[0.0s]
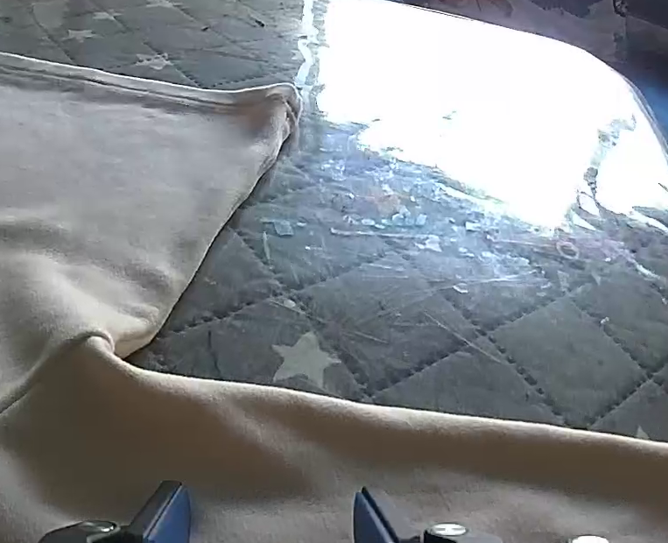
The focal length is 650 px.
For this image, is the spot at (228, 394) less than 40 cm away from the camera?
Yes
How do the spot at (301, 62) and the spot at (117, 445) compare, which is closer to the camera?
The spot at (117, 445)
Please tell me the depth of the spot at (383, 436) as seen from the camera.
Roughly 19.6 cm
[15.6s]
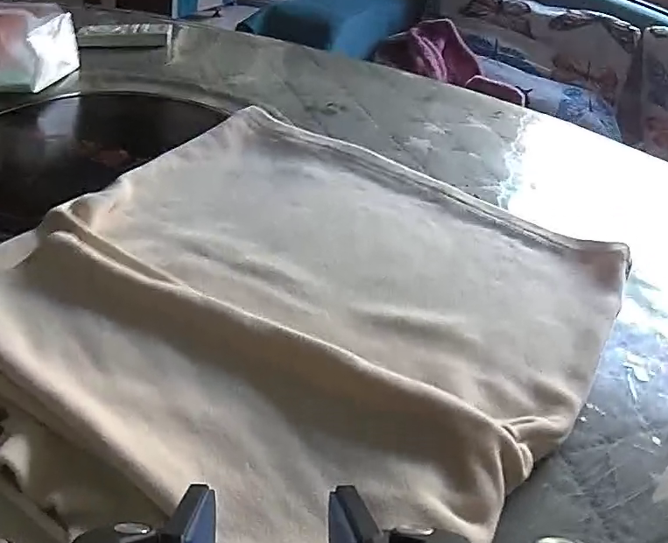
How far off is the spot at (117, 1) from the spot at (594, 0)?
Roughly 181.7 cm
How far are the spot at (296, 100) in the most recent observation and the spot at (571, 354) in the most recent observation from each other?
Roughly 34.0 cm
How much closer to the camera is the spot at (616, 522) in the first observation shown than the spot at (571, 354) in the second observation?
11.0 cm
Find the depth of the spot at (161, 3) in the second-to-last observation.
Roughly 48.7 cm
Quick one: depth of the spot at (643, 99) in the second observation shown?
Roughly 166.3 cm
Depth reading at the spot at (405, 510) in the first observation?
Roughly 18.3 cm
